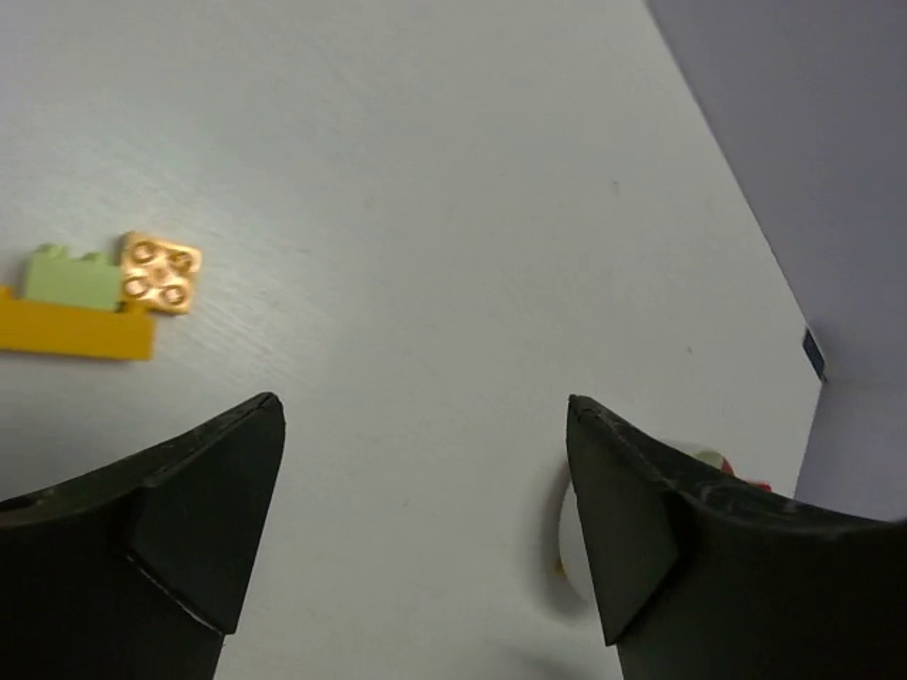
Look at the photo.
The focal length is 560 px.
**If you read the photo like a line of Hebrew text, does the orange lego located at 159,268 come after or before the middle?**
after

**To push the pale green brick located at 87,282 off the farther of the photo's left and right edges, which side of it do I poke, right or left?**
left

